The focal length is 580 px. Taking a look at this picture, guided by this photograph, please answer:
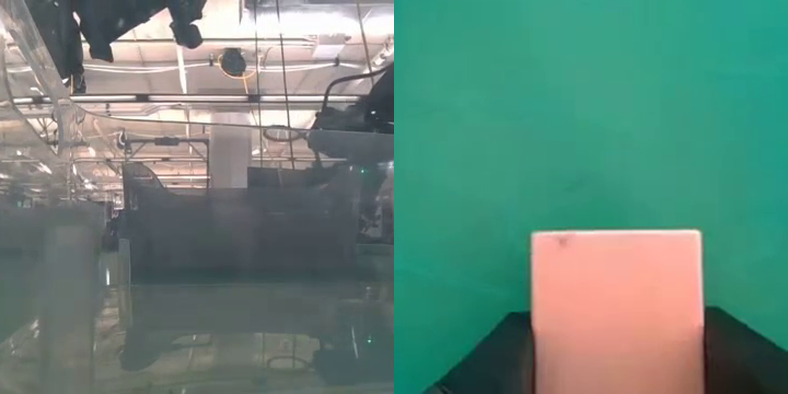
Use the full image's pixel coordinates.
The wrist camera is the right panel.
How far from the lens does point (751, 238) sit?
0.11 m

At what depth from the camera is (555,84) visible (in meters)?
0.11

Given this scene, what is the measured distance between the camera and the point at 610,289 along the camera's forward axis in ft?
0.31

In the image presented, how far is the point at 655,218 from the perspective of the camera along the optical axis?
4.30 inches

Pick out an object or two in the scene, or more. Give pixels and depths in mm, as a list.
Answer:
- salmon block (617, 380): 93 mm

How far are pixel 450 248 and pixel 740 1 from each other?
0.239 feet

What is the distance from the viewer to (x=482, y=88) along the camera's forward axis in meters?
0.11

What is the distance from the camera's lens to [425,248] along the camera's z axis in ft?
0.35

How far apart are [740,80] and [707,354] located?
2.06 inches

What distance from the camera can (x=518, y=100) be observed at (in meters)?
0.11

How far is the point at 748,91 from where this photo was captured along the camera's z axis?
4.44 inches

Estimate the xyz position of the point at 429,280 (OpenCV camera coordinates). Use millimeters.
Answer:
(-31, 16, 106)

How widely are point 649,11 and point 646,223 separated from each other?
4.1cm

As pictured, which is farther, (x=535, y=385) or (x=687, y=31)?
(x=687, y=31)

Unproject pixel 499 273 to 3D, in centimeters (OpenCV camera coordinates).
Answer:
(-1.7, 1.4, 10.7)

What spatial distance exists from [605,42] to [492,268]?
0.158ft
